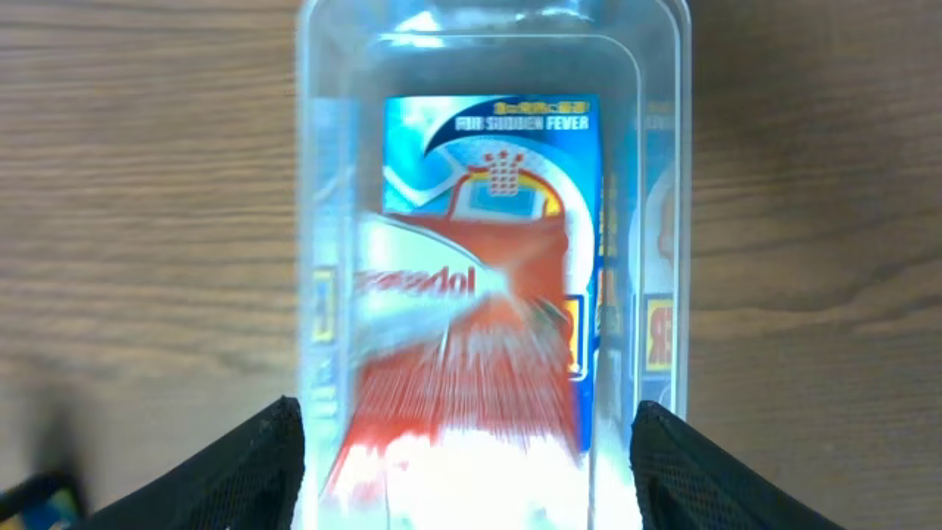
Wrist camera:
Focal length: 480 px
Operator: Horizontally in the image, is the container at 655,177 on the left or the right of the red box at 458,370?
Robot: Right.
Operator: To bring the blue box at 493,140 to the container at 655,177, is the motion to the right or to the left in the image?
Robot: Right.
Operator: In image coordinates, must the red box at 458,370 move up or down to reach the container at 655,177?
Robot: Up.
